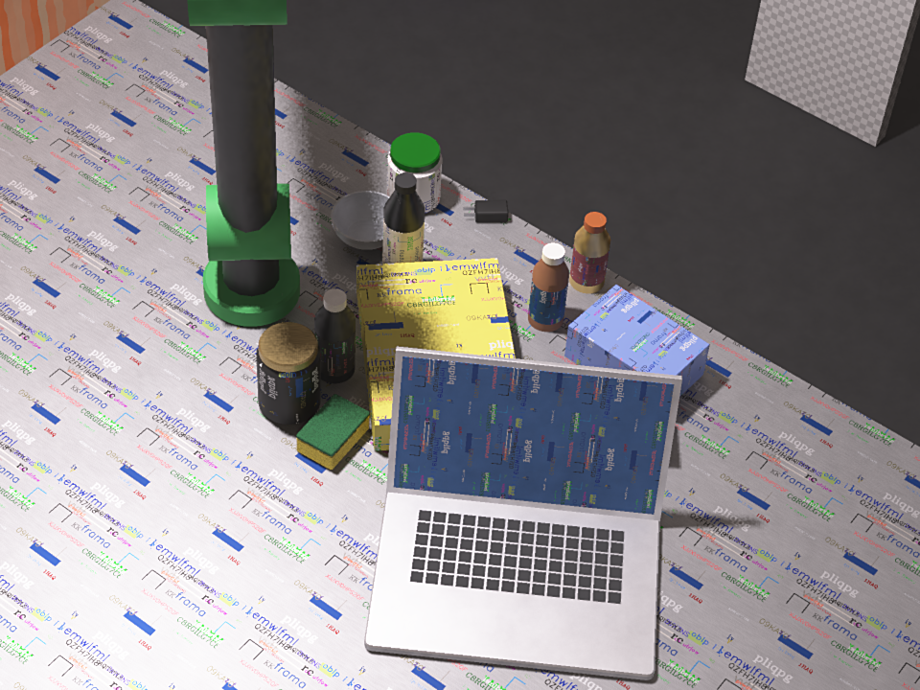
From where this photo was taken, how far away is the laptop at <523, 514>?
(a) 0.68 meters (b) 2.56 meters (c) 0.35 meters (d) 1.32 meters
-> (b) 2.56 meters
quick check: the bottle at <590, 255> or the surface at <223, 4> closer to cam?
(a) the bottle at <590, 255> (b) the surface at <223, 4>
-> (b) the surface at <223, 4>
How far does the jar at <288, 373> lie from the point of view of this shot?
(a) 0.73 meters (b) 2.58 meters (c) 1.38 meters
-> (b) 2.58 meters
